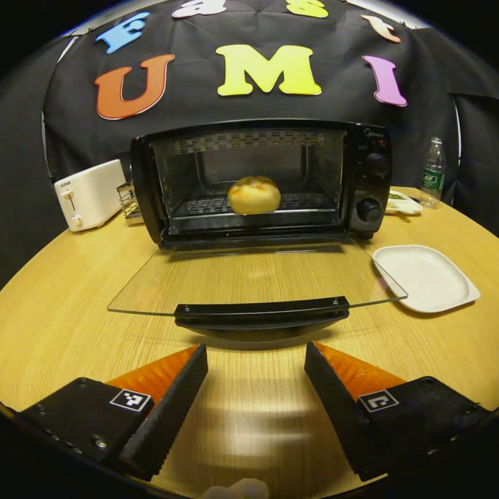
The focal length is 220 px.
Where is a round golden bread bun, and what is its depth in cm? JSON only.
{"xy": [254, 195], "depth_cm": 25.2}
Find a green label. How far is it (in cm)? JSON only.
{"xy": [432, 181], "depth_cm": 37.8}
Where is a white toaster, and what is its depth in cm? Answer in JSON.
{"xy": [90, 194], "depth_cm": 35.1}
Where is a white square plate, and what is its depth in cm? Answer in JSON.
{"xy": [425, 278], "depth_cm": 22.4}
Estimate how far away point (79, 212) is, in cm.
35.5
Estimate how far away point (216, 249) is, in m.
0.309
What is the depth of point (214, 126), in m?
0.203
